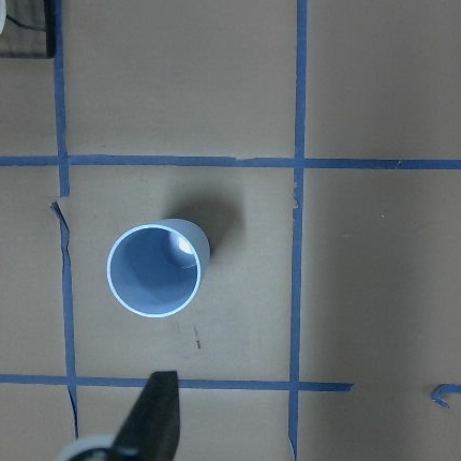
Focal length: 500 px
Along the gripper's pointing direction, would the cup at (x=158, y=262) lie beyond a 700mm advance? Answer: No.
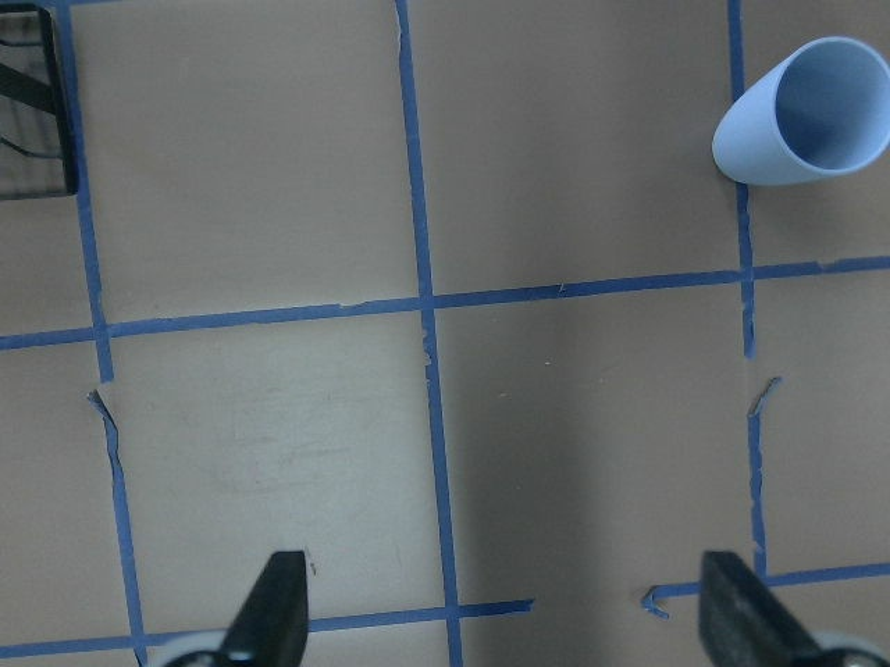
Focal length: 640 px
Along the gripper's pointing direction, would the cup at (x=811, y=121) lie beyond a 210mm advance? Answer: Yes.
